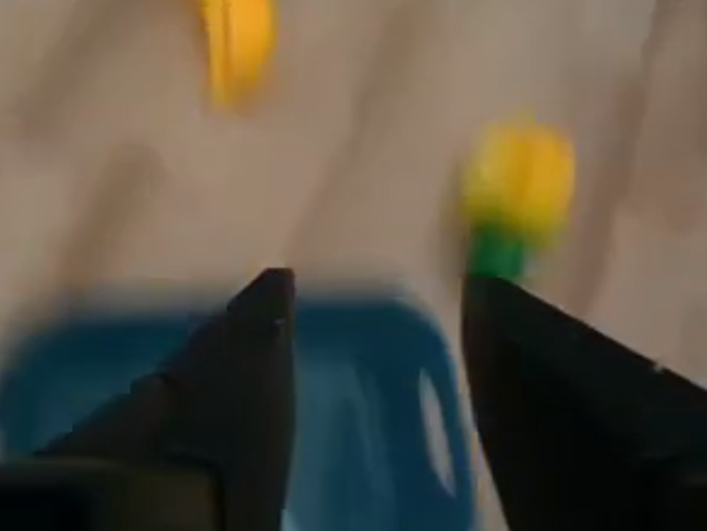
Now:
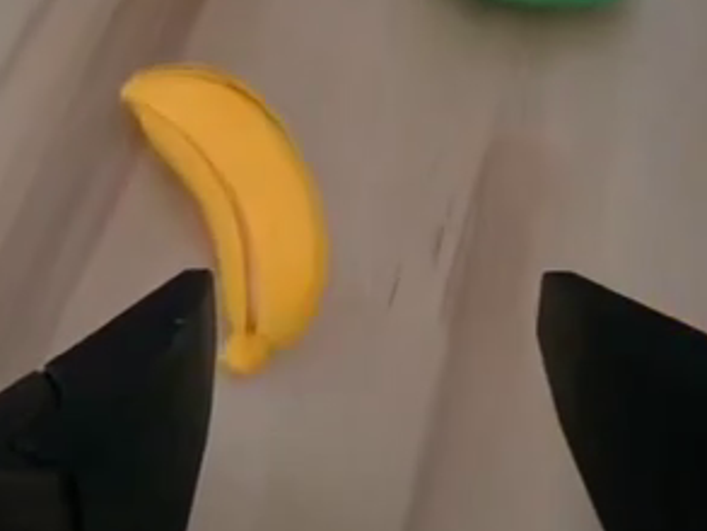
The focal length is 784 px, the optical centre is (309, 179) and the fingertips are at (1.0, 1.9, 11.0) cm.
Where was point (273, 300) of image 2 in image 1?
[242, 45]
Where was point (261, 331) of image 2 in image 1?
[232, 64]
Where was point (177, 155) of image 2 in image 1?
out of view
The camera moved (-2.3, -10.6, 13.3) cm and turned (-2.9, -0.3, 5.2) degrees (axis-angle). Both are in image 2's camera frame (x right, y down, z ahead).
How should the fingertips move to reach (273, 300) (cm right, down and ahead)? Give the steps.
In image 1: (242, 45)
Lens distortion: small
Without the rotation = (242, 45) rotated by (2.9, 0.3, -5.2) degrees = (232, 10)
Disparity in y = 10 - 300 = -290 px
Pixels from centre = 10 - 179 = -169 px
Depth = (focal length * move down - pixels from centre * move ahead) / disparity = (784 * (-10.6) - (-169) * 13.3) / (-290) = (-8310.4 - (-2247.7)) / (-290) = -6062.7 / (-290) = 20.9 cm
Right of the camera = (x - centre x) * depth / focal length = (273 - 309) * 20.9 / 784 = -1.0 cm
Down from the camera = (y - centre y) * depth / focal length = (300 - 179) * 20.9 / 784 = 3.2 cm
Offset = (right, down, depth) - fingertips = (-1.0, 3.2, 20.9) - (1.0, 1.9, 11.0) = (-2.0, 1.3, 9.9) cm
Between the fingers? no
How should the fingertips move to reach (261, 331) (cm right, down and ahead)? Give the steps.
In image 1: (232, 64)
Lens distortion: small
Without the rotation = (232, 64) rotated by (2.9, 0.3, -5.2) degrees = (224, 31)
Disparity in y = 31 - 331 = -300 px
Pixels from centre = 31 - 179 = -148 px
Depth = (focal length * move down - pixels from centre * move ahead) / disparity = (784 * (-10.6) - (-148) * 13.3) / (-300) = (-8310.4 - (-1968.4)) / (-300) = -6342 / (-300) = 21.1 cm
Right of the camera = (x - centre x) * depth / focal length = (261 - 309) * 21.1 / 784 = -1.3 cm
Down from the camera = (y - centre y) * depth / focal length = (331 - 179) * 21.1 / 784 = 4.1 cm
Offset = (right, down, depth) - fingertips = (-1.3, 4.1, 21.1) - (1.0, 1.9, 11.0) = (-2.3, 2.2, 10.1) cm
Between the fingers? no
